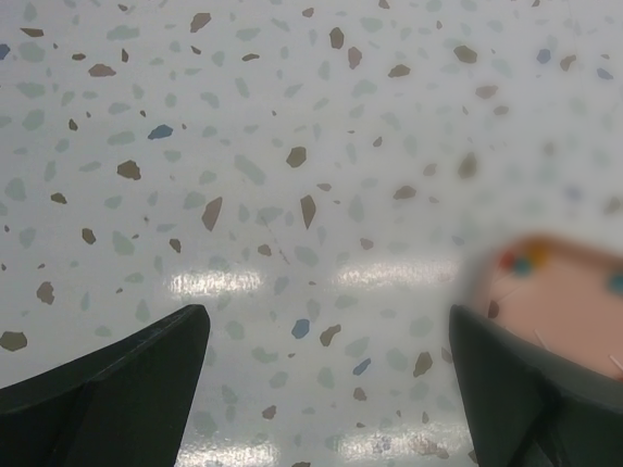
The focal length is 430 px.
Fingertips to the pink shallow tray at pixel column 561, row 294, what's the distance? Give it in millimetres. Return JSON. {"value_mm": 254}
